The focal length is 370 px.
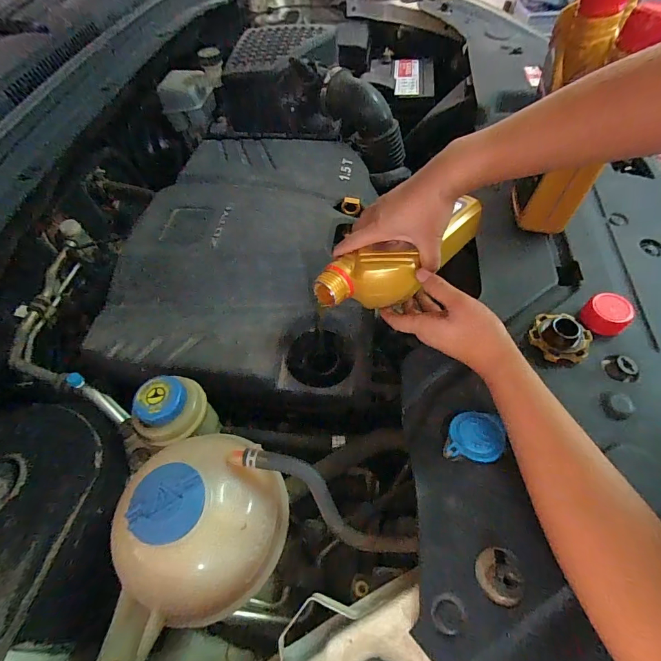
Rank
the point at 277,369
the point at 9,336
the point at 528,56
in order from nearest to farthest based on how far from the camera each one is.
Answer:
the point at 277,369 → the point at 9,336 → the point at 528,56

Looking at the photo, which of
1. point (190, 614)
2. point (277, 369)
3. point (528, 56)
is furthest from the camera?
point (528, 56)

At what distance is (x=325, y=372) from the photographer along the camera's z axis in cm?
55.8

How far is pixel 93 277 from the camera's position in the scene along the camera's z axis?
0.75 meters

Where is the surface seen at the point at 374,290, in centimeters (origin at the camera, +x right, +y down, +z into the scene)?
(5.2, -4.7, 43.8)

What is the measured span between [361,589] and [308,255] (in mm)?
427

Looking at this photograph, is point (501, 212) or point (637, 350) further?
point (501, 212)

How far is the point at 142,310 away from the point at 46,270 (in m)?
0.34

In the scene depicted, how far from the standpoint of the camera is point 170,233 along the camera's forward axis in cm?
59.2

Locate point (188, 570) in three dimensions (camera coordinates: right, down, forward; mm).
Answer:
(-120, 203, 313)

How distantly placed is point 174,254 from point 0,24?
1.673 ft

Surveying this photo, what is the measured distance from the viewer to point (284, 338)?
1.723 feet

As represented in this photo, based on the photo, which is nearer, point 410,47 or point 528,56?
point 528,56

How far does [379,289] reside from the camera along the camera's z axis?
43.7cm

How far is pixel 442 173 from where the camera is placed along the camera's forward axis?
1.213 feet

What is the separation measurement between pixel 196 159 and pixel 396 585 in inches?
30.75

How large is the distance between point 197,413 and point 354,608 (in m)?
0.27

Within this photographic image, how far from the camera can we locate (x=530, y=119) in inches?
12.97

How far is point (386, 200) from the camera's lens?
0.41 meters

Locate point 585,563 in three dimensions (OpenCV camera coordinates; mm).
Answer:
(183, 167, 265)

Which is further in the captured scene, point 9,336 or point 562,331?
point 9,336

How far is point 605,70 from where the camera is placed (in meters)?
0.30

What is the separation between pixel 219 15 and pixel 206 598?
4.009 feet
